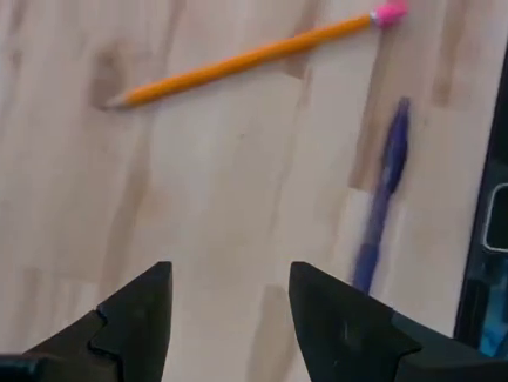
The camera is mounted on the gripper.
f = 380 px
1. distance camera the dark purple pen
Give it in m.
0.243 meters
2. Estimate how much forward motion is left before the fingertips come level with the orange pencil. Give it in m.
0.142 meters
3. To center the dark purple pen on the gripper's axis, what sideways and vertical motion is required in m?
0.114 meters to the right and 0.017 meters up
